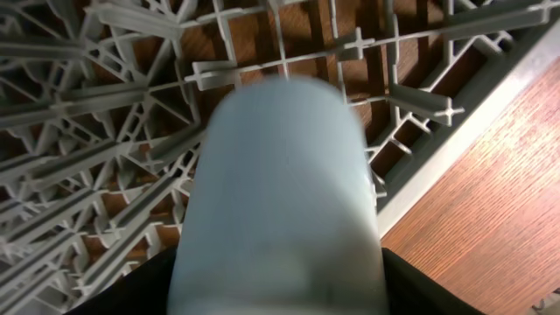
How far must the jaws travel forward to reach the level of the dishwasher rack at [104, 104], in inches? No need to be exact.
6 in in the pointing direction.
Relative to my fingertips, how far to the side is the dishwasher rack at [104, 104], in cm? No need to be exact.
Just about 14 cm left.
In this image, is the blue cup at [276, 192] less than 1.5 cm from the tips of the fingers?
no
